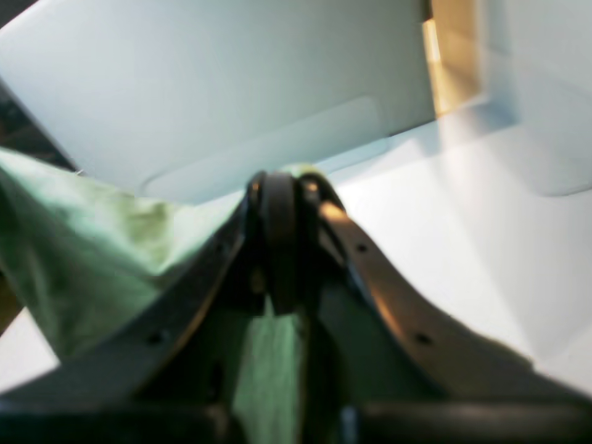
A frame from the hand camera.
Of the spot at (x=230, y=86) and the spot at (x=485, y=179), which is a longer way from the camera? Tell me briefly.

Probably the spot at (x=230, y=86).

How far does the spot at (x=555, y=349) sit from the spot at (x=22, y=322) (meters)? Tell me briefly.

approx 0.863 meters

Between the spot at (x=555, y=349) and the spot at (x=275, y=98), which is further from where the shot was taken? Tell me briefly.

The spot at (x=275, y=98), I'd say.

Do you think the spot at (x=288, y=81) or the spot at (x=519, y=307) is closer to the camera? Tell me briefly.

Closer: the spot at (x=519, y=307)

How much distance separates the camera from the spot at (x=22, y=322) (meters)? Tell me briefly.

About 0.668 meters from the camera.

